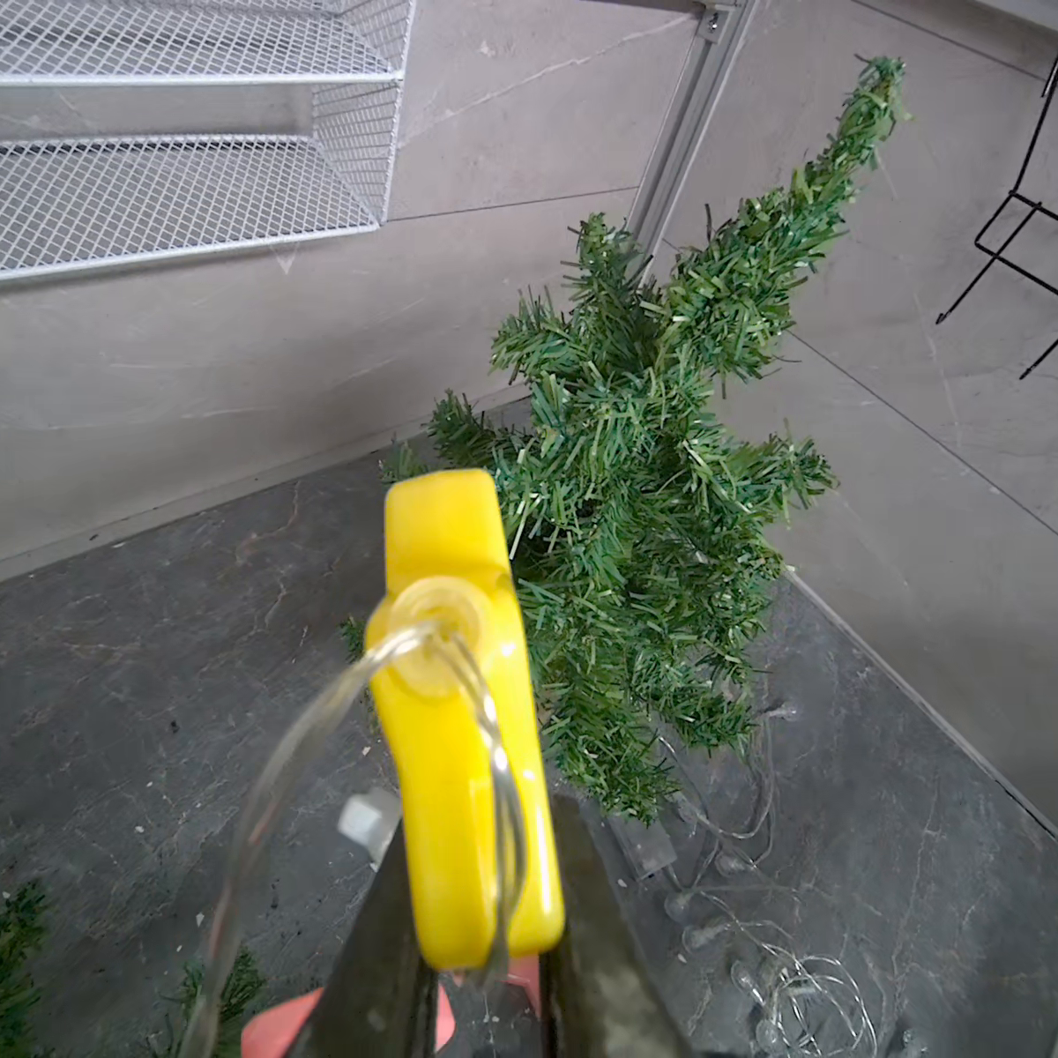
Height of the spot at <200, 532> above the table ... 0 mm
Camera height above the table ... 469 mm
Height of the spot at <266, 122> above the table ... 295 mm
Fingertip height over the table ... 367 mm
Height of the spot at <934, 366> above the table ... 229 mm
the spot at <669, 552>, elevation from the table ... 247 mm
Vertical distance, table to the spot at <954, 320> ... 268 mm
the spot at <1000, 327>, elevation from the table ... 282 mm
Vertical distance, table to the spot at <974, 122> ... 388 mm
